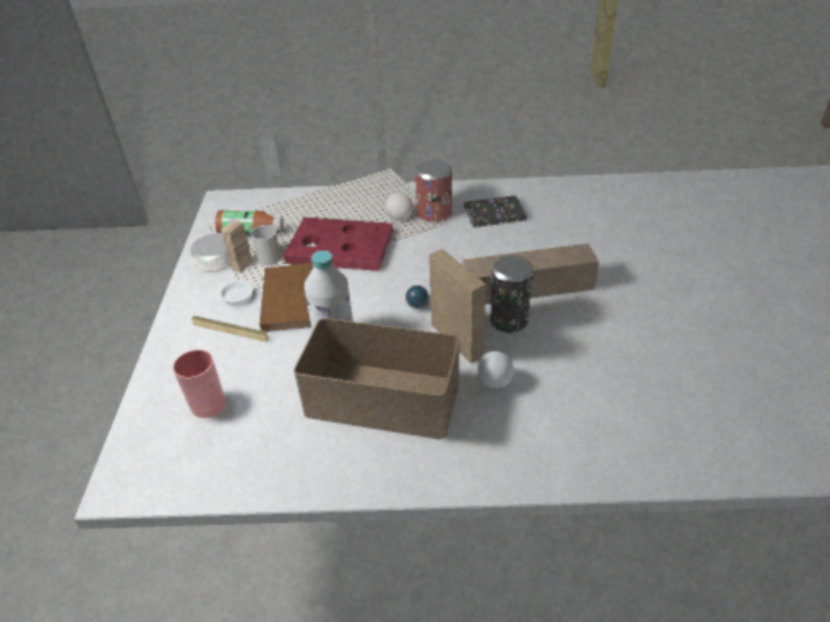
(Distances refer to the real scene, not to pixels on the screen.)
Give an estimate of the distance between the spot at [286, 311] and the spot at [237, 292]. ~132 millimetres
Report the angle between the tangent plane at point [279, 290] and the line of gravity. ~90 deg
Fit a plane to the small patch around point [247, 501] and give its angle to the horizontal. ~0 deg
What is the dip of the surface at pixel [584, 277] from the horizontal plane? ~90 deg
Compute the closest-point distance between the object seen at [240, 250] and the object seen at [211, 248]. ~11 millimetres
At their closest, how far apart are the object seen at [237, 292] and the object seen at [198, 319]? ~49 millimetres
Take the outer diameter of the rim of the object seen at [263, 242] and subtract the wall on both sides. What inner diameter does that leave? ~45 millimetres
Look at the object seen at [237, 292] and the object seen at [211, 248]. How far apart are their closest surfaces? ~62 millimetres
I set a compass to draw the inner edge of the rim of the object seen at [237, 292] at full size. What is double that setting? ~54 millimetres
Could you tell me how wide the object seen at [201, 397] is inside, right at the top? ~56 millimetres
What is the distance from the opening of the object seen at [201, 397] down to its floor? ~90 millimetres
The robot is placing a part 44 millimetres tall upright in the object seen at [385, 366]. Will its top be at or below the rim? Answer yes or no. yes
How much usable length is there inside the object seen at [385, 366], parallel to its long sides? ~220 millimetres
